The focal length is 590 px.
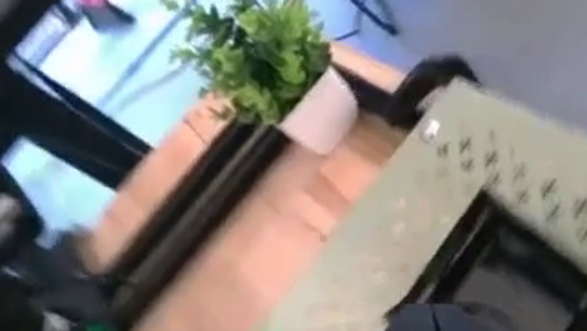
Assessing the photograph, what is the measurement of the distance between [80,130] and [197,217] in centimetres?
45.0

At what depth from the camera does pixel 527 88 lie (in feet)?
4.74

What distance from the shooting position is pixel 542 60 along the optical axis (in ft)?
4.80

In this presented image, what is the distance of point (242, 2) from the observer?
0.46m

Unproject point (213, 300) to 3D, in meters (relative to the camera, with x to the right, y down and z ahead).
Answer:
(-0.070, 0.121, 0.534)

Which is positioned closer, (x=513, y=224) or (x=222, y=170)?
(x=513, y=224)

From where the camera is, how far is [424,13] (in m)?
1.83

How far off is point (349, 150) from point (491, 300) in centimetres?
32.6

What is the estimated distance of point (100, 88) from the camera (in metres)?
2.82

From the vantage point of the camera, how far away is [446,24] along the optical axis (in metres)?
1.75

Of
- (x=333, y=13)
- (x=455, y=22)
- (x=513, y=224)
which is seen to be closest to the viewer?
(x=513, y=224)

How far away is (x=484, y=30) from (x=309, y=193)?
1.30 metres

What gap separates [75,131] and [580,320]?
0.89 meters

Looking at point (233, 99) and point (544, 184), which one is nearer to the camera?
point (544, 184)

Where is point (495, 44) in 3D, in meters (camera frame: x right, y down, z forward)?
(0.554, -0.332, 1.593)

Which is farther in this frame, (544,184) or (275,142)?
(275,142)

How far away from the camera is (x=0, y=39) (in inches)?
34.14

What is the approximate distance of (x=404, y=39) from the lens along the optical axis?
1824 mm

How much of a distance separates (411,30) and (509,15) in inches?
12.29

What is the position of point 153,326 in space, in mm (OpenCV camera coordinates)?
(-129, 152, 566)

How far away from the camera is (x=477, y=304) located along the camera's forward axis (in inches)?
8.21

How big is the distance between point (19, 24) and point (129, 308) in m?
0.48

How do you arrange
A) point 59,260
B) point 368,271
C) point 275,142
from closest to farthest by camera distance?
point 368,271, point 275,142, point 59,260
